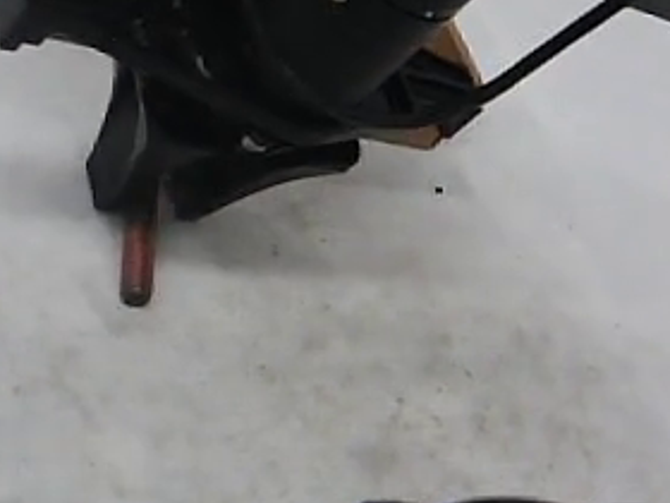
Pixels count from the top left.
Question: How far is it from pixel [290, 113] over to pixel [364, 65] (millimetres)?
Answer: roughly 31 millimetres

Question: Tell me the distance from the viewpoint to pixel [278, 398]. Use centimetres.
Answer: About 39 centimetres.

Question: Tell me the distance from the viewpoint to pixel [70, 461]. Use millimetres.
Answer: Pixel [70, 461] sits about 336 millimetres away.

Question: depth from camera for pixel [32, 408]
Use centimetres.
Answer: Roughly 34 centimetres from the viewpoint.

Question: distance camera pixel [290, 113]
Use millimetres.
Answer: Pixel [290, 113] sits about 353 millimetres away.

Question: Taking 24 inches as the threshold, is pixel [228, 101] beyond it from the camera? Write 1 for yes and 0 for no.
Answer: 0

